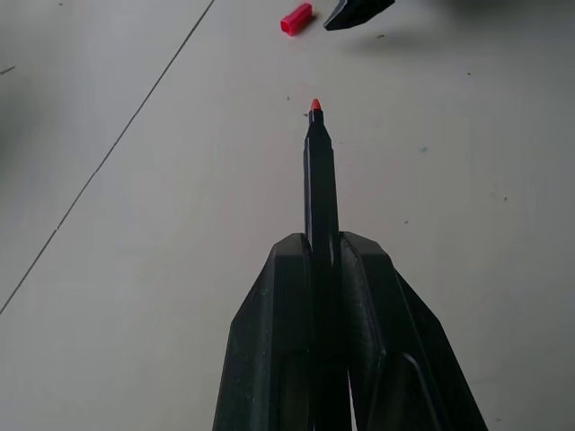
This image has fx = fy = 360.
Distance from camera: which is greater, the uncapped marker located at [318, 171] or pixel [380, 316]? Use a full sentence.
Of the uncapped marker located at [318, 171] and pixel [380, 316], the more remote from the camera is the uncapped marker located at [318, 171].
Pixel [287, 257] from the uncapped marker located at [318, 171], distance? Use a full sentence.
The distance separating pixel [287, 257] and the uncapped marker located at [318, 171] is roughly 3.5 cm.
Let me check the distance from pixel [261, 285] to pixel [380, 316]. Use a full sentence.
The Euclidean distance from pixel [261, 285] to pixel [380, 316] measures 2.4 cm.
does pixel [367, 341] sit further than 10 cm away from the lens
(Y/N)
N
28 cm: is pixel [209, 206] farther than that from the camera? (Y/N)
N
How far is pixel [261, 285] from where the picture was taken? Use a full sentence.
Seen from the camera, pixel [261, 285] lies at a depth of 7.3 cm.
